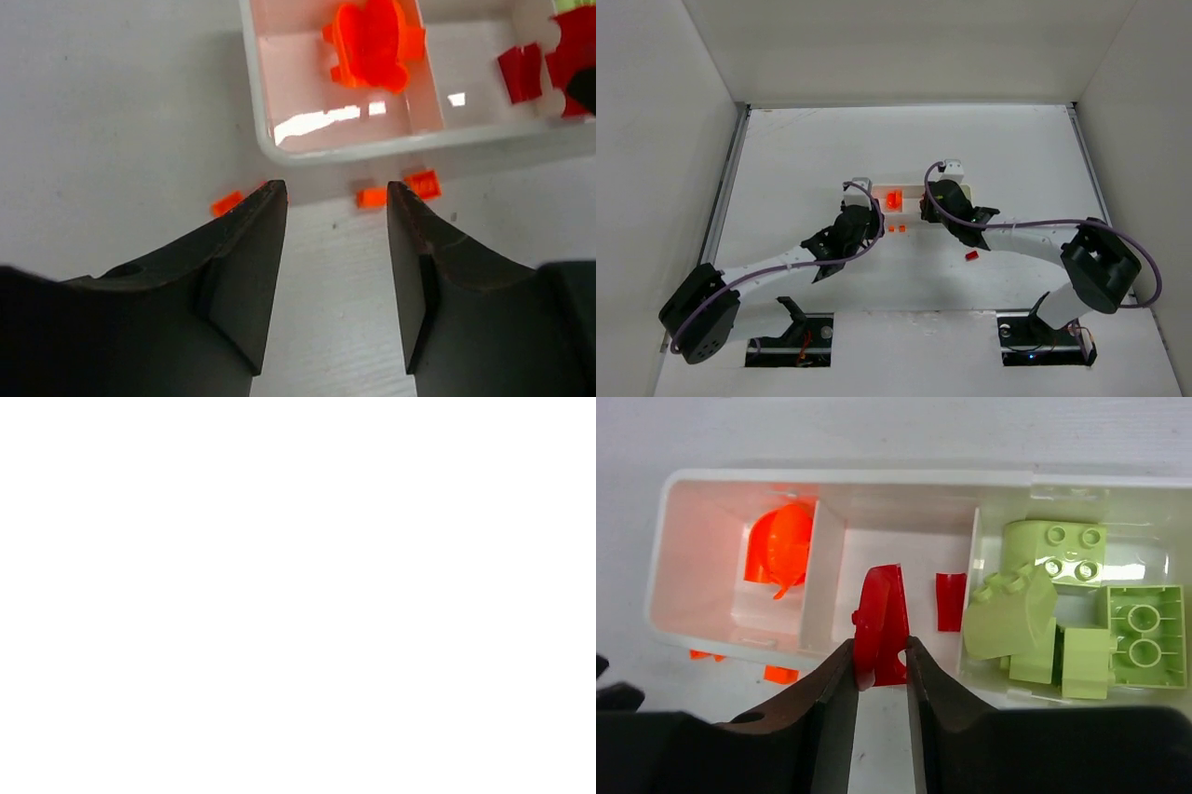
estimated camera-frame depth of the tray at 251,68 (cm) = 17.7
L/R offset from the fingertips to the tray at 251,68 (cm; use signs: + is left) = +3.8
